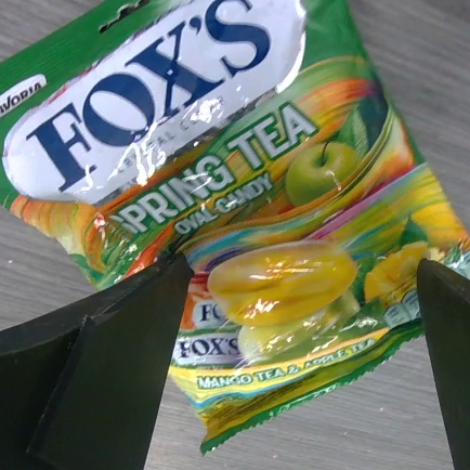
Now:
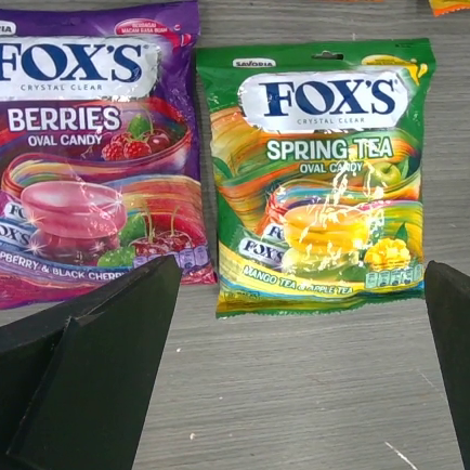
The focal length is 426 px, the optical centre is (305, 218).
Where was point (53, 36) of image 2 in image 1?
out of view
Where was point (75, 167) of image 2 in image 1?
out of view
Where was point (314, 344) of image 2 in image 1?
hidden
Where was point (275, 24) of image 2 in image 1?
out of view
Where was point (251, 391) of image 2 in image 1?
out of view
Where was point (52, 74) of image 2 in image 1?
out of view
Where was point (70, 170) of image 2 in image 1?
out of view
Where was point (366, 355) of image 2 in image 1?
hidden
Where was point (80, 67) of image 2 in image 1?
out of view
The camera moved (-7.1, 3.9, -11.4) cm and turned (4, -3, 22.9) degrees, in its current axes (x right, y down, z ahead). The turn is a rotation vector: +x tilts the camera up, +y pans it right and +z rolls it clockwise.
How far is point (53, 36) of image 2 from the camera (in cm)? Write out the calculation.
In image 1: out of view, so can't triangulate
Depth by eye ≈ 21.4 cm
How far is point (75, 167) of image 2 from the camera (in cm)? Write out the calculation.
In image 1: out of view, so can't triangulate
Depth by eye ≈ 21.2 cm
